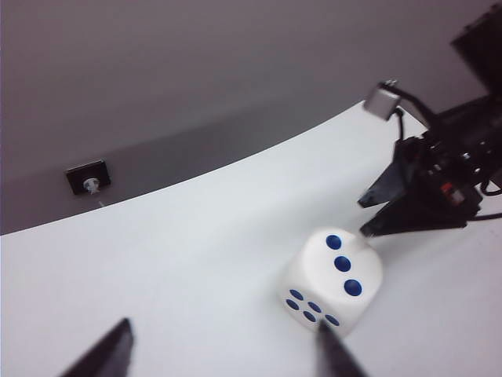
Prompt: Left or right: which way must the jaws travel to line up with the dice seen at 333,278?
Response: right

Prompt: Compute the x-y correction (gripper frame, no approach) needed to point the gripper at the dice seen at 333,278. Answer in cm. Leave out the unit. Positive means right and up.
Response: [7.7, -15.1]

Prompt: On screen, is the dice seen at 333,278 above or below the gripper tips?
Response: above

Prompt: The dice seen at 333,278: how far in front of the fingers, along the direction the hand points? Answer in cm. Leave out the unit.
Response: 18.3

